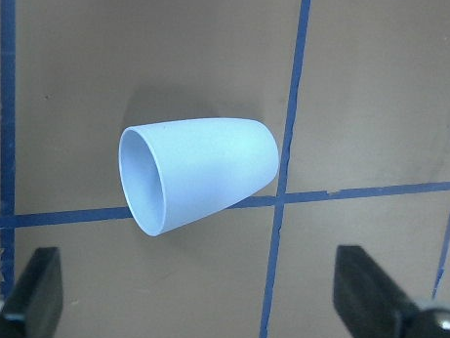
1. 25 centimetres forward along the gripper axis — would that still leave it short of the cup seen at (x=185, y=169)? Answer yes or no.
No
